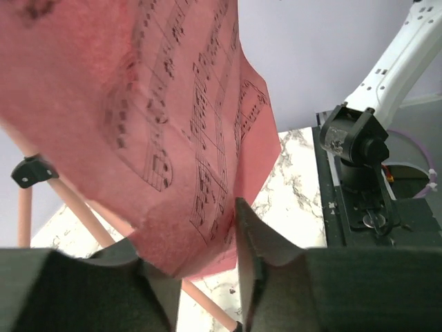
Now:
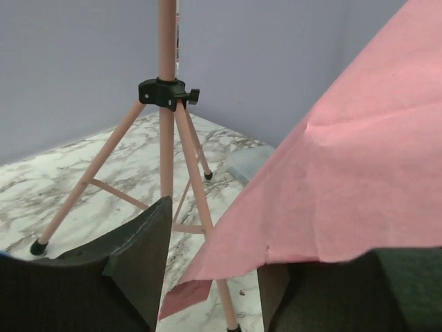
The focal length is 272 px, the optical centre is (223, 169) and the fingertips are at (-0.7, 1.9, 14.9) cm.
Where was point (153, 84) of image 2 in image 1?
[24, 165]
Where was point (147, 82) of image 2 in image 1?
[17, 167]
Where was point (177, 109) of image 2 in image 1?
[60, 175]
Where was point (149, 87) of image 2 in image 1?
[22, 170]
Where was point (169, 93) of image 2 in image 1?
[43, 165]
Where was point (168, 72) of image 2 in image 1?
[30, 147]
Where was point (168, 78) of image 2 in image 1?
[33, 153]
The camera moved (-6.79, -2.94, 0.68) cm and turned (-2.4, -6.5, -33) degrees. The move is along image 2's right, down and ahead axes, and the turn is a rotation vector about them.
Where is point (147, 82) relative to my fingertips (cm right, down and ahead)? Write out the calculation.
In image 1: (17, 167)
Lens distortion: small
With the camera's turn undone = (17, 167) rotated by (2.4, 6.5, 33) degrees = (93, 60)
Disparity in x = 93 - 147 = -54 px
Pixels from centre = 93 - 223 = -130 px
Depth = (focal length * move right - pixels from centre * move ahead) / disparity = (272 * (-6.79) - (-130) * 0.68) / (-54) = (-1846.88 - (-88.4)) / (-54) = -1758.48 / (-54) = 32.6 cm
Right of the camera = (x - centre x) * depth / focal length = (147 - 223) * 32.6 / 272 = -9.1 cm
Down from the camera = (y - centre y) * depth / focal length = (82 - 169) * 32.6 / 272 = -10.4 cm
Offset = (right, down, depth) - fingertips = (-9.1, -10.4, 32.6) - (-0.7, 1.9, 14.9) = (-8.4, -12.3, 17.7) cm
Between the fingers? no
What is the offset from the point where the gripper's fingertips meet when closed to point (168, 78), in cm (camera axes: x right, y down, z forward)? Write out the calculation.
In image 1: (33, 153)
Lens distortion: small
With the camera's turn undone = (33, 153) rotated by (2.4, 6.5, 33) degrees = (112, 56)
Disparity in x = 112 - 168 = -56 px
Pixels from centre = 112 - 223 = -111 px
Depth = (focal length * move right - pixels from centre * move ahead) / disparity = (272 * (-6.79) - (-111) * 0.68) / (-56) = (-1846.88 - (-75.48)) / (-56) = -1771.4 / (-56) = 31.6 cm
Right of the camera = (x - centre x) * depth / focal length = (168 - 223) * 31.6 / 272 = -6.4 cm
Down from the camera = (y - centre y) * depth / focal length = (78 - 169) * 31.6 / 272 = -10.6 cm
Offset = (right, down, depth) - fingertips = (-6.4, -10.6, 31.6) - (-0.7, 1.9, 14.9) = (-5.7, -12.5, 16.7) cm
Between the fingers? no
